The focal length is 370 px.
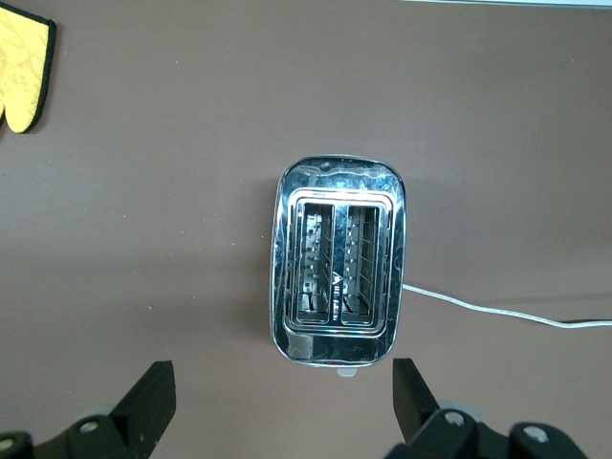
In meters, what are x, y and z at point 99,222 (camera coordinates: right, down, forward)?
(-0.339, -0.014, 0.598)

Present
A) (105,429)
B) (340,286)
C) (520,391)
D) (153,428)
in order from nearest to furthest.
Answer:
(105,429), (153,428), (340,286), (520,391)

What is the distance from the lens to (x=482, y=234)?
611mm

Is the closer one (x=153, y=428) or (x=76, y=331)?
(x=153, y=428)

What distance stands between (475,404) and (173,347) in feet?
1.707

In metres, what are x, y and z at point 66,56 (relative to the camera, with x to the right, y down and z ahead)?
(-0.385, -0.277, 0.583)

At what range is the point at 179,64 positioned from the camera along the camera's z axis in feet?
1.927

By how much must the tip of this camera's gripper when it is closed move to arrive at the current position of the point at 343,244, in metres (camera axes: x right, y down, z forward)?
(0.052, -0.044, 0.270)

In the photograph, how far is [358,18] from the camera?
589 millimetres

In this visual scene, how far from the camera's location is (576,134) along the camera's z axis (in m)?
0.606

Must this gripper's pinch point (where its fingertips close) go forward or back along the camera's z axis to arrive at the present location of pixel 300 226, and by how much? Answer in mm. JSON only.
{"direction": "forward", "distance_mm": 261}

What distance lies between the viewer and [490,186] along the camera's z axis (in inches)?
23.92

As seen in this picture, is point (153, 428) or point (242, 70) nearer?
point (153, 428)

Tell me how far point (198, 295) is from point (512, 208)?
538mm

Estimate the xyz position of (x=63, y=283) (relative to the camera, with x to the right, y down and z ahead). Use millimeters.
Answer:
(-402, 86, 602)

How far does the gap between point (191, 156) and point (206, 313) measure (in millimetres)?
257

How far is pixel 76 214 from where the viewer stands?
59.7 cm

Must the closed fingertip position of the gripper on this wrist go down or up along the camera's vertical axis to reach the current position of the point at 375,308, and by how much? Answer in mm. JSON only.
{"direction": "down", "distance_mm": 33}

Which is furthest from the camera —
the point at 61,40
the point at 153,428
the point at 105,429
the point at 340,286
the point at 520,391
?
the point at 520,391

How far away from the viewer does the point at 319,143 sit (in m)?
0.598

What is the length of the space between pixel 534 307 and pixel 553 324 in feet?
0.148

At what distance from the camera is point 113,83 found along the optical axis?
0.587m

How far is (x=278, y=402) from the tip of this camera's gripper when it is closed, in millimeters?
511

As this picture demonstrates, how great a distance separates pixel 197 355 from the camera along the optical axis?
613mm

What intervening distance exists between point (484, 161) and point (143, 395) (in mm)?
616

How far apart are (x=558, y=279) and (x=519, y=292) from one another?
0.230 feet

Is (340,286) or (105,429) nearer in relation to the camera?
(105,429)
